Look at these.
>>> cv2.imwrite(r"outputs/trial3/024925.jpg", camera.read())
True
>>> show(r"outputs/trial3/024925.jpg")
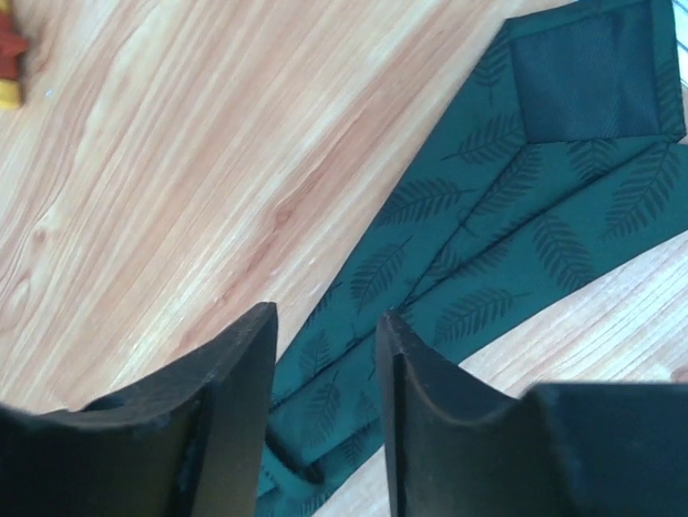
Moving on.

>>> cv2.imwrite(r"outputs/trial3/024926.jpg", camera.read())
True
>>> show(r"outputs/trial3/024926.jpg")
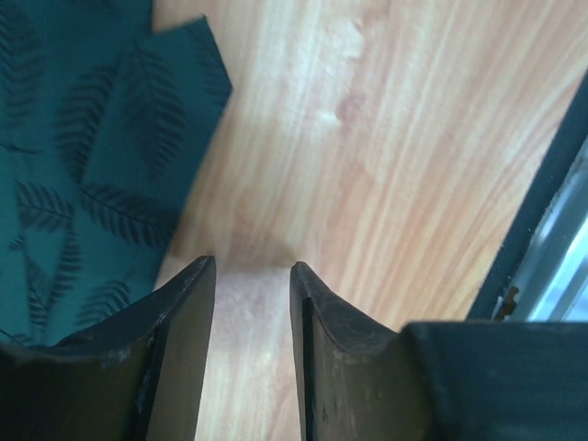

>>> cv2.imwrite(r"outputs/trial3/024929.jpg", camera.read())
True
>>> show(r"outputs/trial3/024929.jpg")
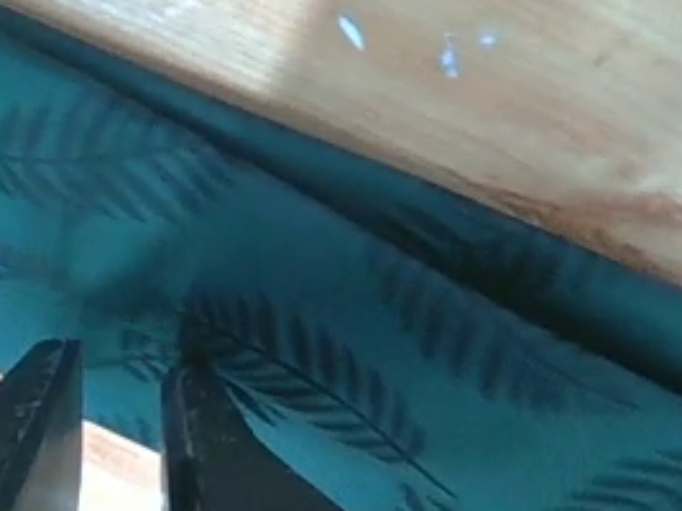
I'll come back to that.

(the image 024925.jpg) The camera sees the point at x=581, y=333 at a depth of 20.0 cm.
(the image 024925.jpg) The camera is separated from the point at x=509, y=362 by 21.1 cm.
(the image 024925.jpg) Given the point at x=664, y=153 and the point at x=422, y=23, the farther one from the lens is the point at x=422, y=23.
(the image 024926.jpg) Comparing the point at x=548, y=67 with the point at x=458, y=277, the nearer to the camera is the point at x=548, y=67.
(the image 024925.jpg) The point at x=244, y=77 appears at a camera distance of 22.5 cm.
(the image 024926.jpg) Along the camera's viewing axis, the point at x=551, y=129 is 15.7 cm out.
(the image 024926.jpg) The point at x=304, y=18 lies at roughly 12.4 cm from the camera.
